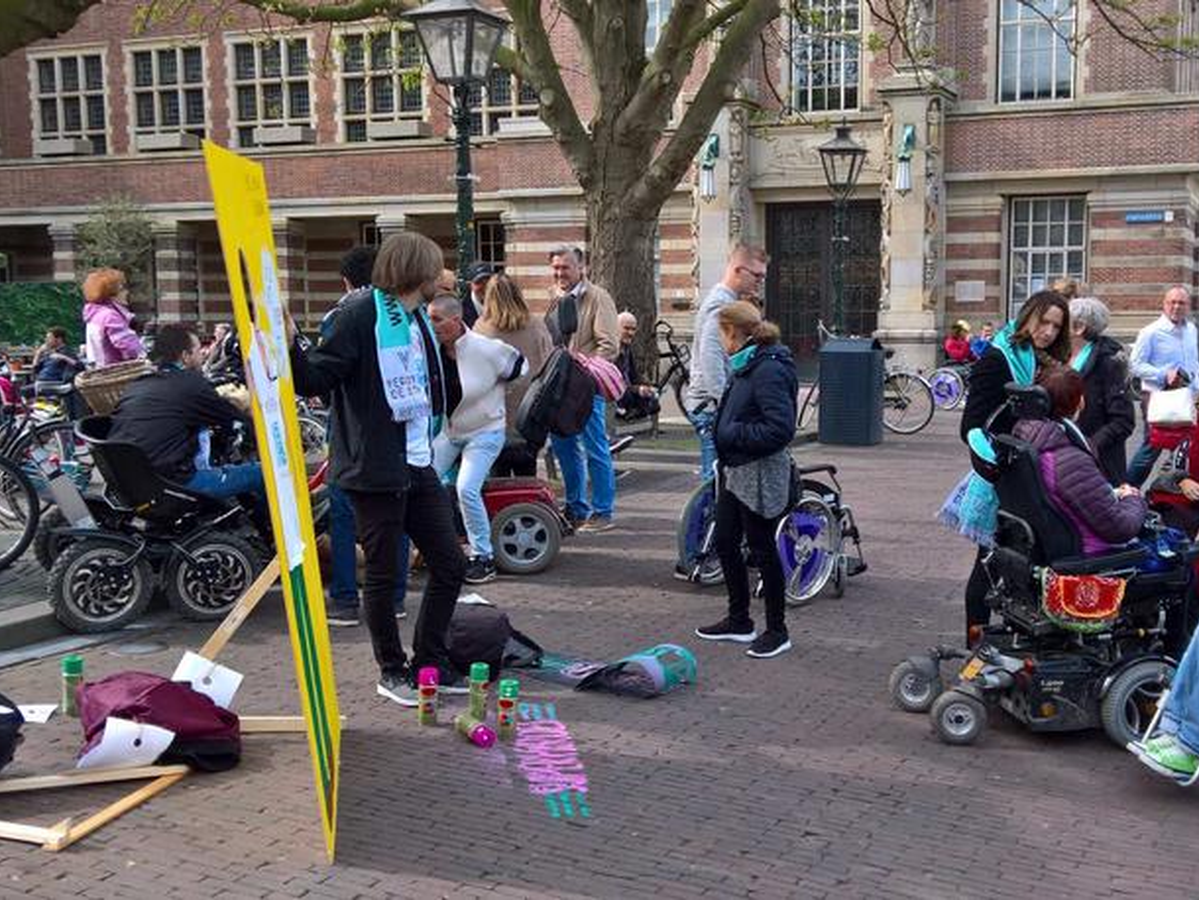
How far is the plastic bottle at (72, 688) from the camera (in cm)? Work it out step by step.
Edges: (72, 653), (71, 716)
Physical size ≈ 24.8 cm
Apparent size = √((72 - 71)² + (716 - 653)²) = 63 px
Focal length ≈ 1350 px
Depth = focal length · physical size / apparent size = 1350 · 24.8 / 63 = 531.4 cm
